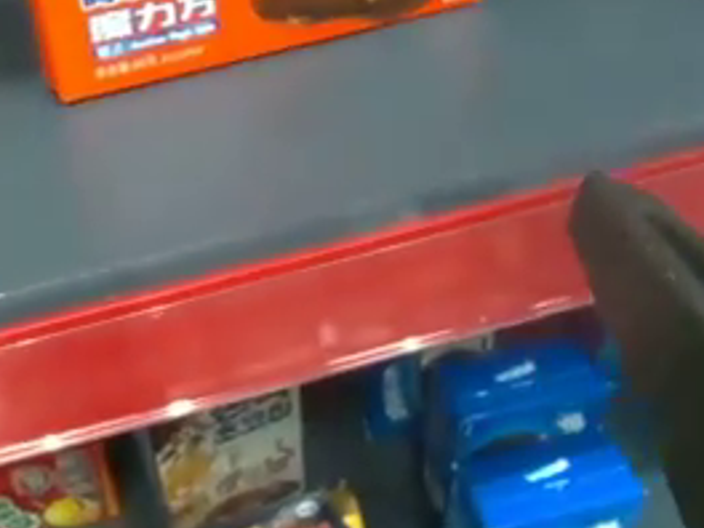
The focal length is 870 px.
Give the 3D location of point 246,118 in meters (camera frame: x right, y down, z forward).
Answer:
(-0.038, -0.052, 0.311)

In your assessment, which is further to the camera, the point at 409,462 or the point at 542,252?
the point at 409,462

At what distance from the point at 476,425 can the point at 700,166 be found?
0.31 metres

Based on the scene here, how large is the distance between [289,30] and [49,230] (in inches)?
5.16

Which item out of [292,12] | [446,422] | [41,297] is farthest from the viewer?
[446,422]

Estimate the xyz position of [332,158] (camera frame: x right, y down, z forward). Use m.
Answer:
(-0.008, -0.035, 0.294)

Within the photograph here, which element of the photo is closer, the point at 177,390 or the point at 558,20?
the point at 177,390

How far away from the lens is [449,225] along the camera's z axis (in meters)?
0.28

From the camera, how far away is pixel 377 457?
0.69m

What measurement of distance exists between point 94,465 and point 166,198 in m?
0.40

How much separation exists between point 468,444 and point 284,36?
33.3 centimetres

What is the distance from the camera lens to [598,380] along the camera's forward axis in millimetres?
602

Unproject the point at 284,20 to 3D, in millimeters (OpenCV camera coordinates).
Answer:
(-27, -94, 334)

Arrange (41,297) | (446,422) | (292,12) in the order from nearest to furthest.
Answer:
(41,297) → (292,12) → (446,422)

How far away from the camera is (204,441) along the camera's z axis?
23.19 inches

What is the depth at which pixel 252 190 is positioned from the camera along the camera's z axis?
27.9cm

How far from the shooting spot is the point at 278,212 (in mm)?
272

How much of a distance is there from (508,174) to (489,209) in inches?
0.65

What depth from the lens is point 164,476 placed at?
585mm

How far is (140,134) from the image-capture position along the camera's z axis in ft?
0.99

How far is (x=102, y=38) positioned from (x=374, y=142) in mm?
104

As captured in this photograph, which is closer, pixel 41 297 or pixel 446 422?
pixel 41 297

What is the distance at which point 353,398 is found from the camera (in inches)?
28.92
